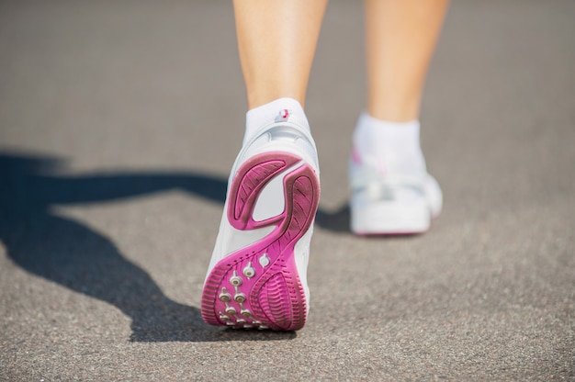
(1) So which is further, the white sneaker located at column 265, row 231 or the white ankle sock located at column 389, row 145?
Solution: The white ankle sock
(2) What is the distance between the camera and point column 287, row 136 in m?
Solution: 0.995 metres
(3) Next, the distance between the white ankle sock located at column 389, row 145 and the white sneaker located at column 265, row 231. Give it in m.
Solution: 0.342 metres
(4) Using depth, how far is point column 218, row 294 from point column 511, row 309 in m?
Solution: 0.296 metres
(5) i need the depth for point column 47, row 252
Give it in m.
Solution: 1.271 metres
